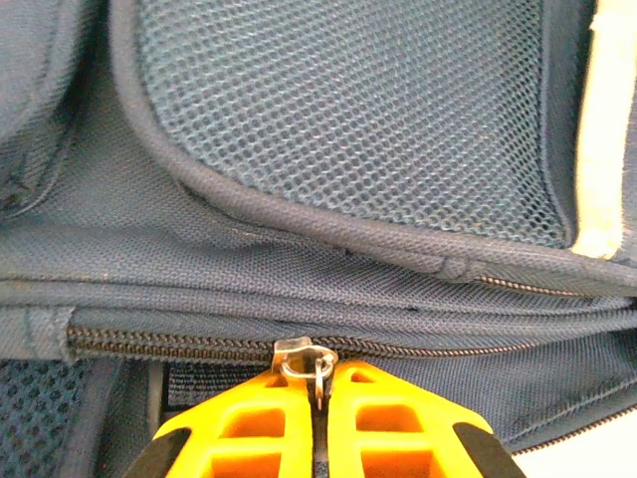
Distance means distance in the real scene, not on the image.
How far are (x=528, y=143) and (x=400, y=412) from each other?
0.066 m

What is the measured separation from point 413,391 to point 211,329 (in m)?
0.042

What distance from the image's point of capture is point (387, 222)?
73 mm

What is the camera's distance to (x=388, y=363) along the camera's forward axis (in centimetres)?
9.4

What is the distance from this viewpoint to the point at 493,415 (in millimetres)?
97

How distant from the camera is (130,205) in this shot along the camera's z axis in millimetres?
82

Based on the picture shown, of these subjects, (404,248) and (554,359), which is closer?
(404,248)

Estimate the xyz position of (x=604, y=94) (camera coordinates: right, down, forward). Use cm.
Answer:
(6.7, -3.3, 8.9)

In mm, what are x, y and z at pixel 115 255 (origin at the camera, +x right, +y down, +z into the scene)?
(-40, 4, 77)

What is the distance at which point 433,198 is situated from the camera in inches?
3.04

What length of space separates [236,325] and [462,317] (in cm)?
4.8

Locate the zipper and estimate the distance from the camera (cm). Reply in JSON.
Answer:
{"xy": [179, 344], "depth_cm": 8.0}

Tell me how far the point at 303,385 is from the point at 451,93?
0.233 feet

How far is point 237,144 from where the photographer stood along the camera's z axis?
72 mm

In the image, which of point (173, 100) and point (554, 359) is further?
point (554, 359)

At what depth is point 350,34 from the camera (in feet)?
0.277

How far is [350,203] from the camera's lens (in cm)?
7.3

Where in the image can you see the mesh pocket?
(338, 119)
